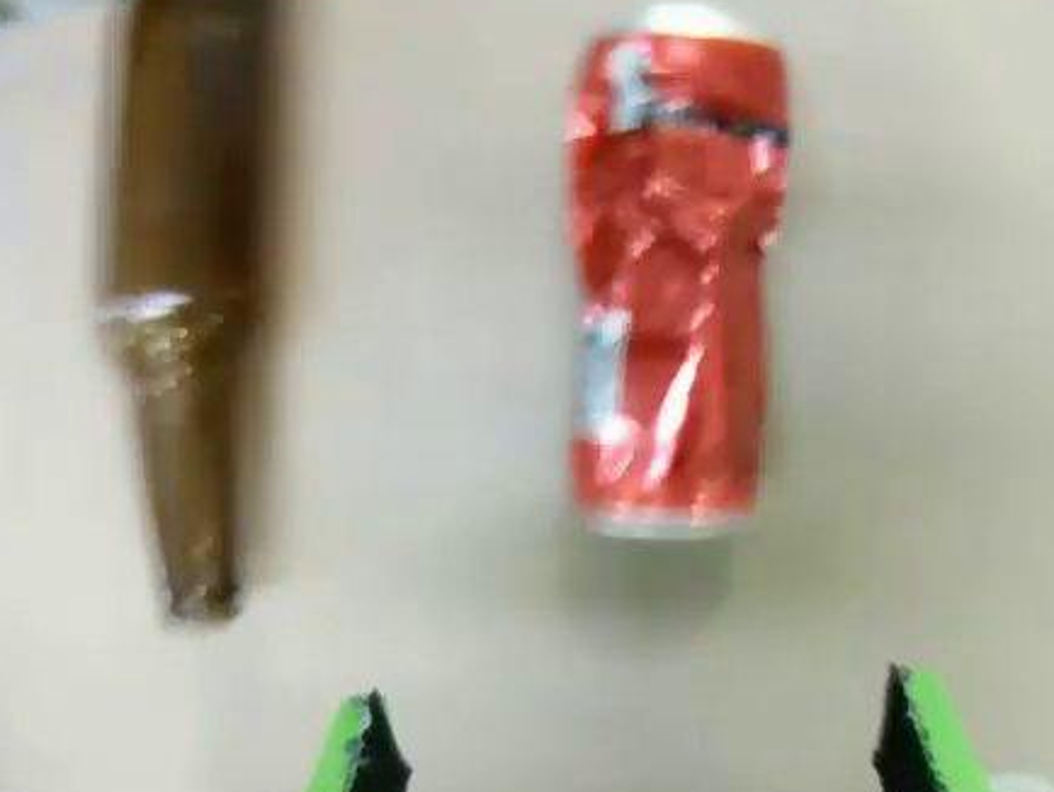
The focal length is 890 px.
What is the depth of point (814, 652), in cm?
27.5
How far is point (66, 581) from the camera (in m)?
0.280
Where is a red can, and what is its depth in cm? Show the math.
Position in the image: (673, 287)
Edges: (576, 270), (763, 270)
Apparent size = 763 - 576 = 187 px
Real size ≈ 4.8 cm
Distance from the camera = focal length * real size / apparent size = 890 * 4.8 / 187 = 22.8 cm
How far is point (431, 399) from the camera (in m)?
0.266
